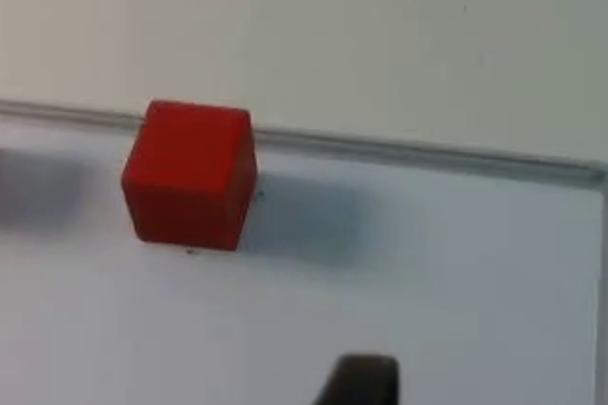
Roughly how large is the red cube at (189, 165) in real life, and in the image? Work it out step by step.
Real size: about 6.8 cm
Edges: (182, 243), (196, 105)
Size in the image = sqrt((196 - 182)^2 + (243 - 105)^2) = 139 px
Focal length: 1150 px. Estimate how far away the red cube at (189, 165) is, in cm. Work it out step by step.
Depth = focal length * real size / size in the image = 1150 * 6.8 / 139 = 56.3 cm
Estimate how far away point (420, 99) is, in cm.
63.3
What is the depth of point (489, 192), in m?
0.591
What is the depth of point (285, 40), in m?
0.658
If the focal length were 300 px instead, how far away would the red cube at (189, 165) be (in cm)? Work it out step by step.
Depth = focal length * real size / size in the image = 300 * 6.8 / 139 = 14.7 cm
